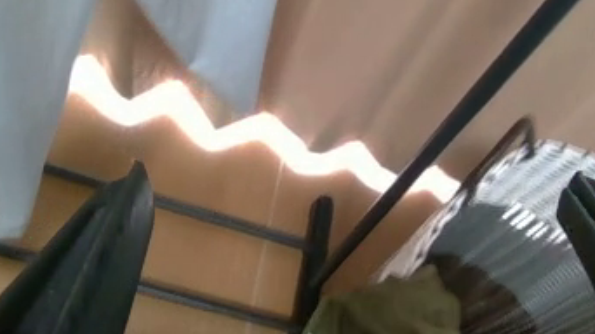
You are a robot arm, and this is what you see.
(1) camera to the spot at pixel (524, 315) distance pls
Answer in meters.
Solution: 0.919
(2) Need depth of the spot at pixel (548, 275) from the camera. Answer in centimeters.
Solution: 85.9
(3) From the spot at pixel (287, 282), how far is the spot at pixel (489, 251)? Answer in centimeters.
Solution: 33.9
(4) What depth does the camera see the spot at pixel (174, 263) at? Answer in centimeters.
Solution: 88.6
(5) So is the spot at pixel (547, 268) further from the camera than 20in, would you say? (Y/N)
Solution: Y
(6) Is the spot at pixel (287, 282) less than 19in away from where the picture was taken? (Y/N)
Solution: N
